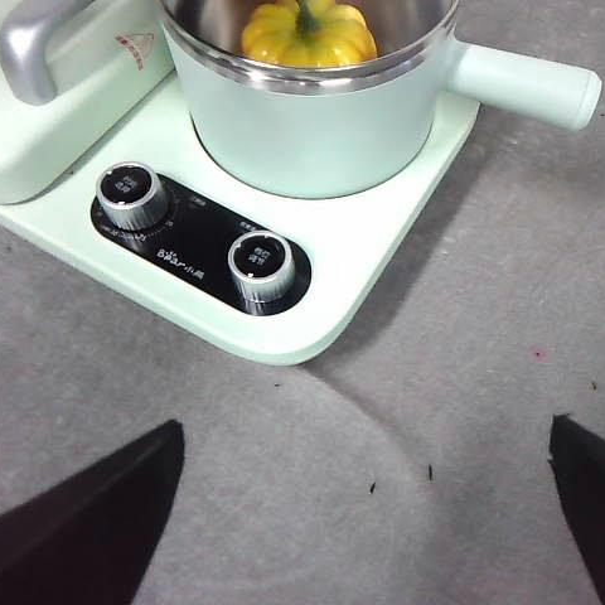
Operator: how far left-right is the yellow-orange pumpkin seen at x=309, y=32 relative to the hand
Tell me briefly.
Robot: Something like 0.032m to the left.
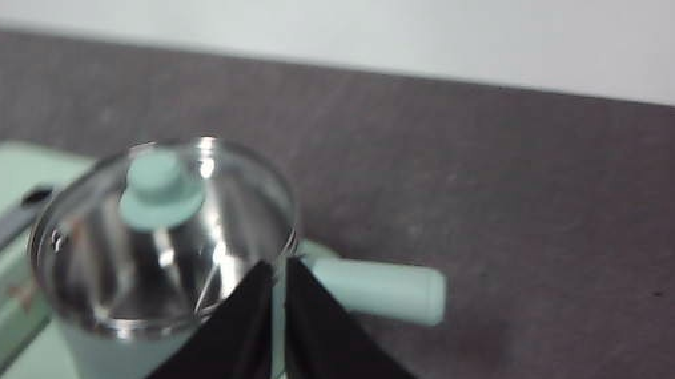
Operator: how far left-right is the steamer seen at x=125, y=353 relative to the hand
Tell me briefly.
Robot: Something like 0.077m to the left.
